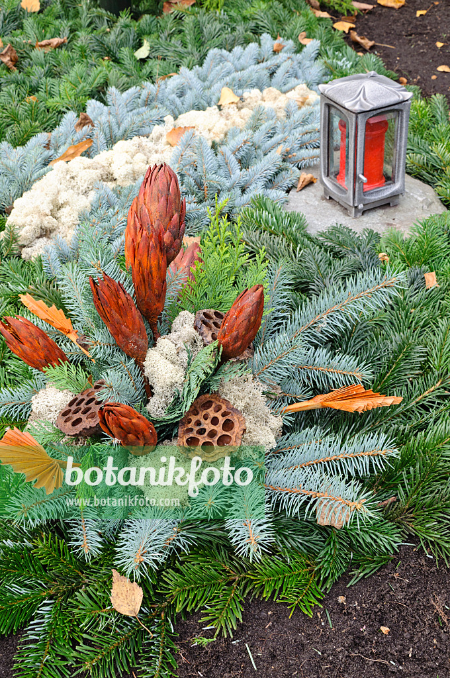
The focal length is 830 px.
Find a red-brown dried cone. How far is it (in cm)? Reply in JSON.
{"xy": [149, 274], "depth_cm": 86.0}
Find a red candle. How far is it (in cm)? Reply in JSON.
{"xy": [369, 152], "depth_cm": 136.5}
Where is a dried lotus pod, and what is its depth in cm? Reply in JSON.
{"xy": [212, 426], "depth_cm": 88.1}
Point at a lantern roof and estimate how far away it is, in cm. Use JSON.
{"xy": [365, 91], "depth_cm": 129.9}
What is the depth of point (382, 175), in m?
1.415
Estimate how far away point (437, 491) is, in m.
0.955
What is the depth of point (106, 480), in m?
0.903
